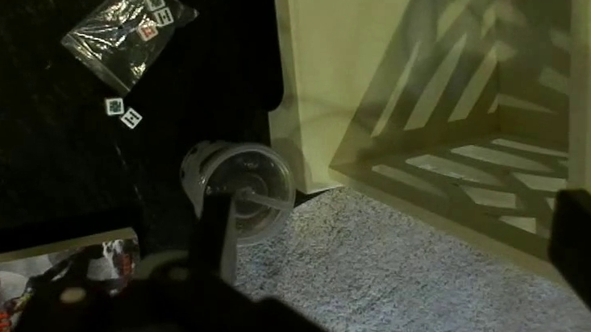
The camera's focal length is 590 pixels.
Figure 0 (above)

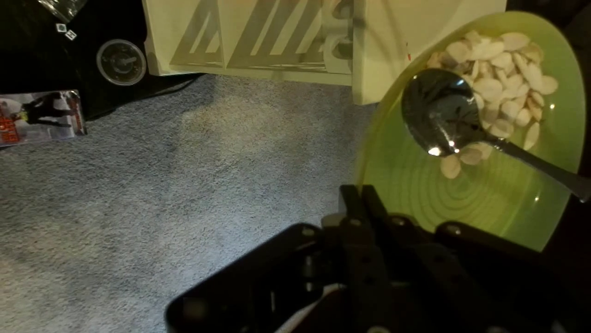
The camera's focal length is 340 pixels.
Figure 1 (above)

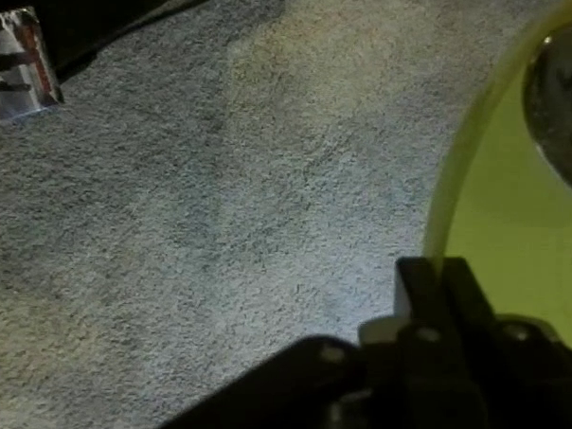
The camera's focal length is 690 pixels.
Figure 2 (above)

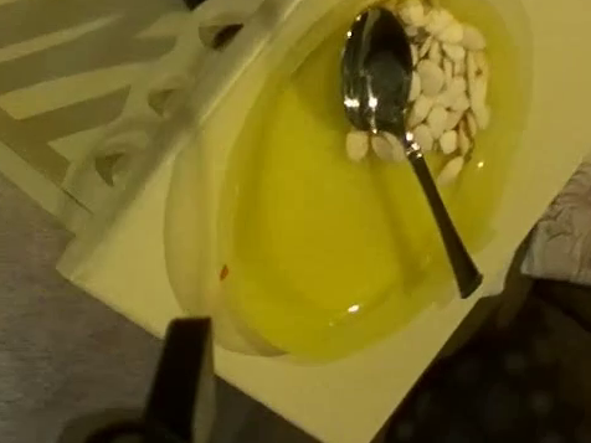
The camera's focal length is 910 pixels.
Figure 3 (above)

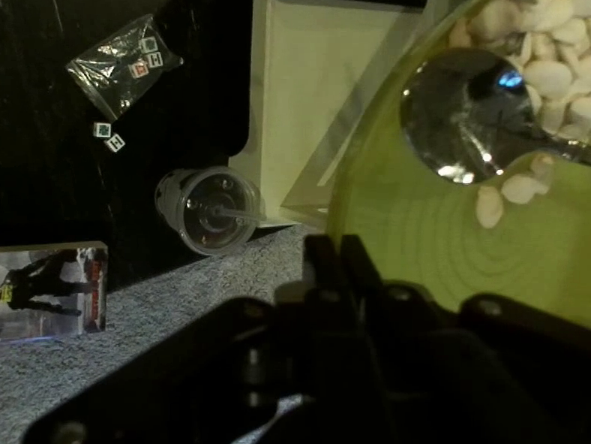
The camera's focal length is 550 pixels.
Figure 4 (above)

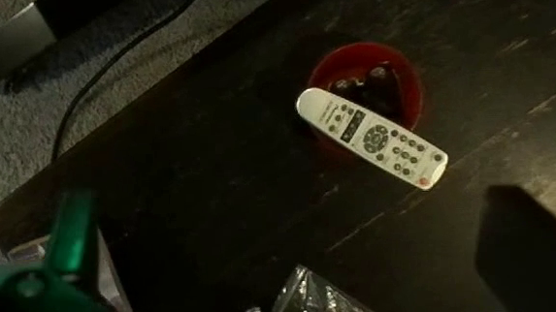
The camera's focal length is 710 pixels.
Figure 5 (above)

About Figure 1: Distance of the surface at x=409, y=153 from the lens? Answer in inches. 7.7 in.
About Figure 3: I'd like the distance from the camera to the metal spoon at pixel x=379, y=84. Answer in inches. 16.1 in.
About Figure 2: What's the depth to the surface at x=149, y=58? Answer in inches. 49.6 in.
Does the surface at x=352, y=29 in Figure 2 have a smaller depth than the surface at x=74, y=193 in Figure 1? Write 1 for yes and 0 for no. 0
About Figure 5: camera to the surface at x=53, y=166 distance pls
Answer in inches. 31.4 in.
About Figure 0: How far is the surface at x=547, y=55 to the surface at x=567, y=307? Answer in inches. 46.6 in.
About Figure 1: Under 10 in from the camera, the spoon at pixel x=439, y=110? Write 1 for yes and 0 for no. 1
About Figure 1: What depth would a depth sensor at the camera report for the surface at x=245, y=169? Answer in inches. 64.1 in.
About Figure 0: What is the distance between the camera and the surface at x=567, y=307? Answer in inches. 63.5 in.
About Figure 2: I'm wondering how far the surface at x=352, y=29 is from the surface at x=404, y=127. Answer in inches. 10.2 in.
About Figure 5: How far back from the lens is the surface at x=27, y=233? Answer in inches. 31.7 in.
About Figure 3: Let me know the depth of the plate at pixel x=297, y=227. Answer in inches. 16.7 in.
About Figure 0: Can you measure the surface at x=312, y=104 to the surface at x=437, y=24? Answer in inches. 6.9 in.
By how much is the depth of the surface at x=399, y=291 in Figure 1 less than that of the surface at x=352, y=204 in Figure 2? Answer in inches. 57.3 in.
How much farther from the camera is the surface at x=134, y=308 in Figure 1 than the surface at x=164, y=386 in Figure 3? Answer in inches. 53.0 in.
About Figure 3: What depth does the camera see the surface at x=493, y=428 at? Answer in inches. 72.9 in.
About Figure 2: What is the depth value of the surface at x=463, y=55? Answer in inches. 62.2 in.
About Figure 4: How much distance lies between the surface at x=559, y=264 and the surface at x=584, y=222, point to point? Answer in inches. 0.8 in.
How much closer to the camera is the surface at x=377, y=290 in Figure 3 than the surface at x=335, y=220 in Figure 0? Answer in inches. 30.4 in.
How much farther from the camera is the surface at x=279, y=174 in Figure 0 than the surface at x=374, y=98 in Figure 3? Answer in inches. 4.8 in.
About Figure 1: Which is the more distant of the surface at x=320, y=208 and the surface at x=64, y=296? The surface at x=320, y=208.
